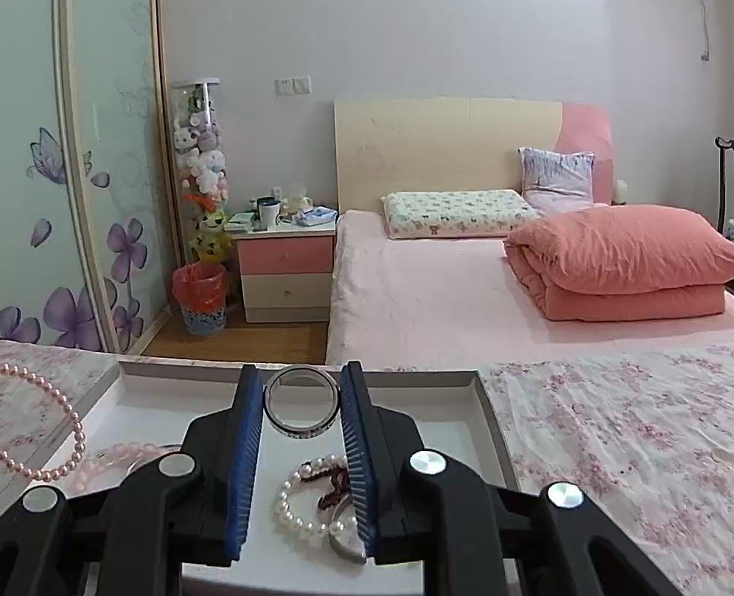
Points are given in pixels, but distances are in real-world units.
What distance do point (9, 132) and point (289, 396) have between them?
1.42m

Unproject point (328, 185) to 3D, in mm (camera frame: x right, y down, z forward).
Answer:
(-189, -565, 2231)

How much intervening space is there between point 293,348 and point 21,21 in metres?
1.65

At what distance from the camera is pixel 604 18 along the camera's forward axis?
75.02 inches

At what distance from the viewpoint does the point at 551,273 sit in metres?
1.15

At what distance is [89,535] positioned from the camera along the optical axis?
61mm

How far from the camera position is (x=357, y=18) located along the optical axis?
1.92 metres

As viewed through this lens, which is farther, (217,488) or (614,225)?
(614,225)

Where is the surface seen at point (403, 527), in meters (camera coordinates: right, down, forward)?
(0.007, 0.038, 0.070)

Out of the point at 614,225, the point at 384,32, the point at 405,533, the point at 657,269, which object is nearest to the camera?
the point at 405,533

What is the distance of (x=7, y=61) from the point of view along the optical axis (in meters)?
0.89

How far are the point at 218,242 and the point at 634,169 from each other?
7.614ft

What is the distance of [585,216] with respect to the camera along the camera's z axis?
126.2 centimetres

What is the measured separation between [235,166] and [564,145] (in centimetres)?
170.6

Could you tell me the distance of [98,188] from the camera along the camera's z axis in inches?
58.19

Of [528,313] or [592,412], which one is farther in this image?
[528,313]

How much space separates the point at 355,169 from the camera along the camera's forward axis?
2128 millimetres

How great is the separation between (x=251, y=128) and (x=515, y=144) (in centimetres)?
132.8

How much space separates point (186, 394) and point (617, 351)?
3.334 feet

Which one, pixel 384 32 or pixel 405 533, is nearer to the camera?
pixel 405 533

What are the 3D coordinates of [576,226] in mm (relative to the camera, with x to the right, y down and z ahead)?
(613, -193, 1209)

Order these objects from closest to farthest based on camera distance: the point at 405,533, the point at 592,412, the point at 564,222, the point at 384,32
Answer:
1. the point at 405,533
2. the point at 592,412
3. the point at 564,222
4. the point at 384,32

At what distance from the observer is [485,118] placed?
6.769 feet
